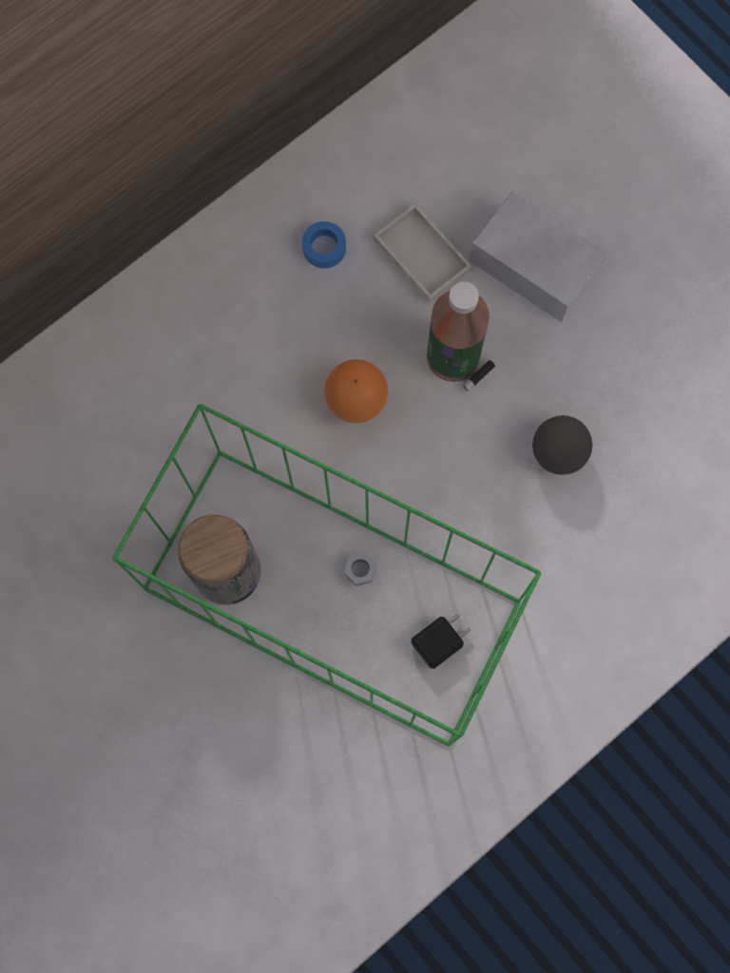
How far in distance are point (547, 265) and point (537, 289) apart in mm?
29

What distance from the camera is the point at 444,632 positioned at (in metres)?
1.443

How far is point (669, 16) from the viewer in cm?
246.9

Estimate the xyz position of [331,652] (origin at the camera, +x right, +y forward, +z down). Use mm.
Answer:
(-37, 1464, 183)

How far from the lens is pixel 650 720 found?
216.3 cm

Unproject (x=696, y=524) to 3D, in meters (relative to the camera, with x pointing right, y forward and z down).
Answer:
(0.374, 1.497, 0.042)

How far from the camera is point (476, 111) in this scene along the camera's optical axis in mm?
1620

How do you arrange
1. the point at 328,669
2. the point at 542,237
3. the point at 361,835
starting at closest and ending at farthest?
the point at 328,669 → the point at 361,835 → the point at 542,237

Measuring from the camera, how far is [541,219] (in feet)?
5.016

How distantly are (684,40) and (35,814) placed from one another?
6.007 feet

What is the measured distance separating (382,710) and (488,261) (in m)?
0.528

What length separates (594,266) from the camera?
1.515 meters

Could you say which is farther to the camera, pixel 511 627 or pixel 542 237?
pixel 542 237

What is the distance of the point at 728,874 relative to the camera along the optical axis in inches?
82.87

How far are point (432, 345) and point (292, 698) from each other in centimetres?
41.8

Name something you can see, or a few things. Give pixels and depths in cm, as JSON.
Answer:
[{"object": "nut", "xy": [355, 560], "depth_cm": 147.1}, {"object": "ball", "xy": [562, 445], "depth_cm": 145.1}]

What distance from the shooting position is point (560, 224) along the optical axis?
5.011 feet

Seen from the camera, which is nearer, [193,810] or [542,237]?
[193,810]
